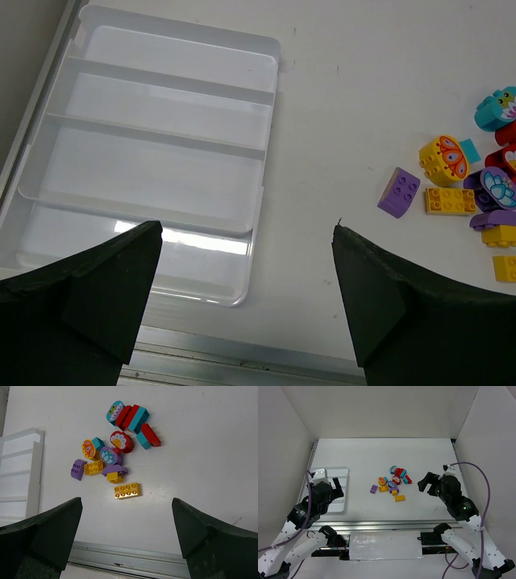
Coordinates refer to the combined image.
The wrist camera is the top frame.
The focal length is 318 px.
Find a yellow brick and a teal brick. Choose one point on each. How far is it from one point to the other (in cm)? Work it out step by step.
Yellow brick: pixel (504, 268), depth ≈ 39.0 cm
Teal brick: pixel (494, 110), depth ≈ 42.5 cm
Offset across the image ≈ 20.7 cm
Depth offset = 42.5 − 39.0 = 3.5 cm
Straight-line distance = √(offset across the image² + depth offset²) = √(20.7² + 3.5²) = 21.0 cm
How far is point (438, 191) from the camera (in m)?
0.402
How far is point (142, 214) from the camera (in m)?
0.379
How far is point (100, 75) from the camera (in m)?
0.415
